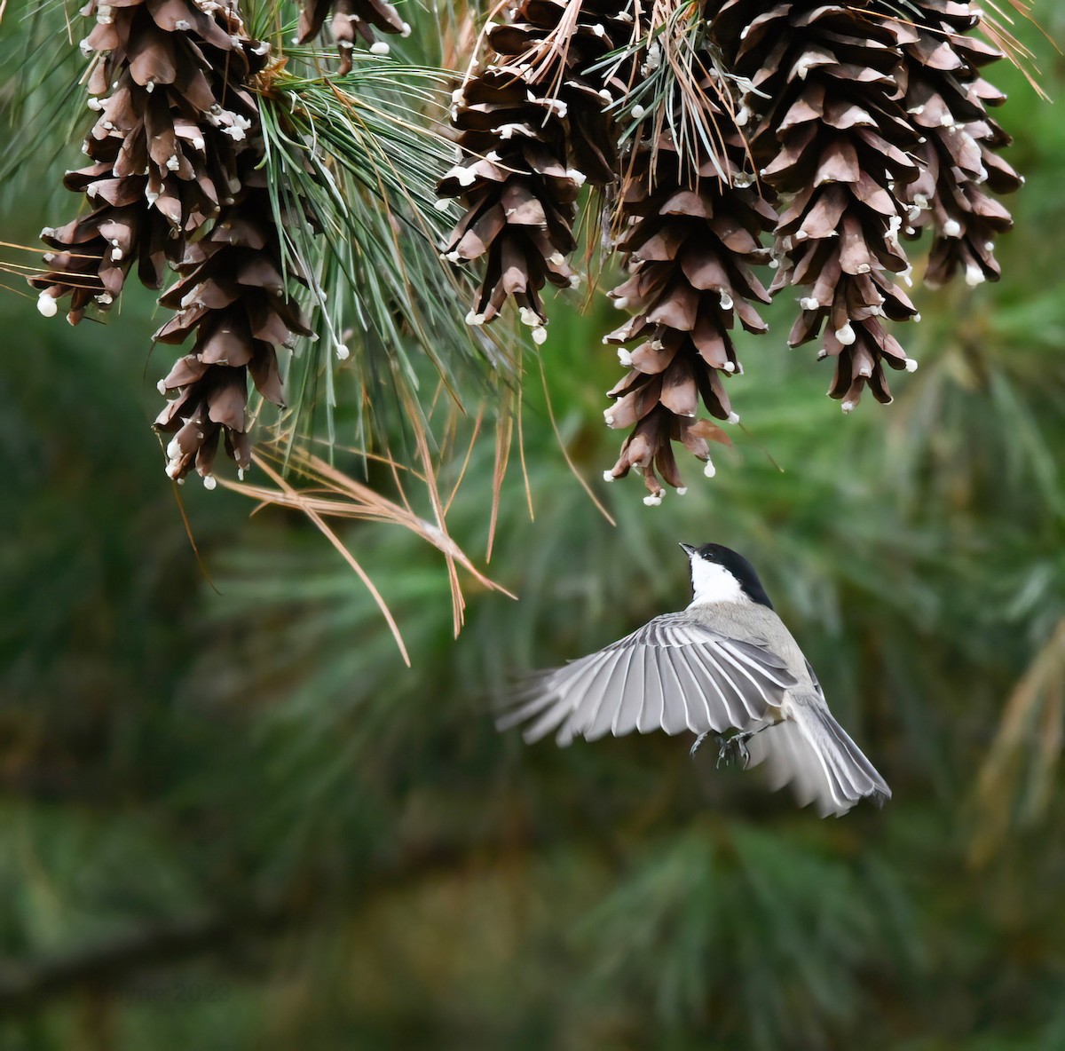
**Question:** Which thing is bigger actually, the hanging pine cone at <683, 294> or the black-capped chickadee? Reply in plain English.
**Answer:** That's the black-capped chickadee.

**Question:** Given the black-capped chickadee and the hanging pine cone at <683, 294>, return the one farther from the camera. Reply in plain English.
**Answer:** It would be the black-capped chickadee.

**Question:** How far apart, point to point, are the black-capped chickadee at <709, 688> and the hanging pine cone at <683, 294>? Reply in plain English.
**Answer:** That's roughly 24.6 centimeters.

